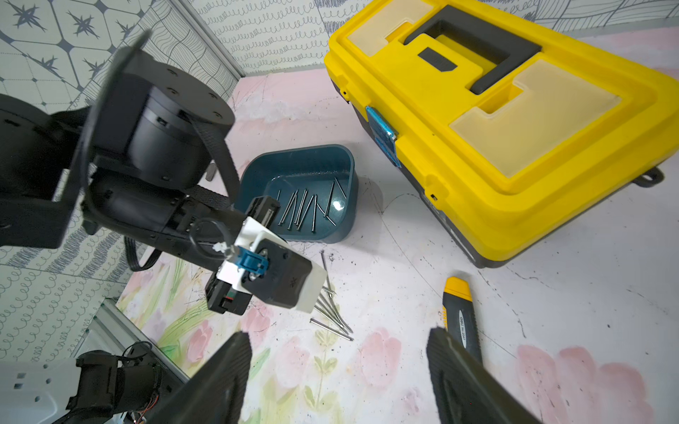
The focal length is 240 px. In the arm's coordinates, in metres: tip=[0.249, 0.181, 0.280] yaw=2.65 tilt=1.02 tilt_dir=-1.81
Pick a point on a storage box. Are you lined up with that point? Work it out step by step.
Storage box: pixel (352, 198)
Where the gripper would land if lowered vertically: (413, 347)
Offset right in the picture ≈ -0.062 m
Offset up in the picture ≈ 0.195 m
Picture right, in the arm's axes = (cos(yaw), sin(yaw)) = (cos(2.65), sin(2.65)) = (-0.882, 0.472)
Picture up, in the arm's axes = (-sin(yaw), cos(yaw)) = (-0.472, -0.882)
Move = offset right * picture right + offset up * picture up = -0.062 * (-0.882, 0.472) + 0.195 * (-0.472, -0.882) = (-0.037, -0.201) m
Target = tip + move = (0.249, 0.181) + (-0.037, -0.201) = (0.212, -0.020) m
Distance to move = sqrt((-0.037)^2 + (-0.201)^2) = 0.204 m
Lined up (within 0.02 m)? 0.204 >= 0.02, so no
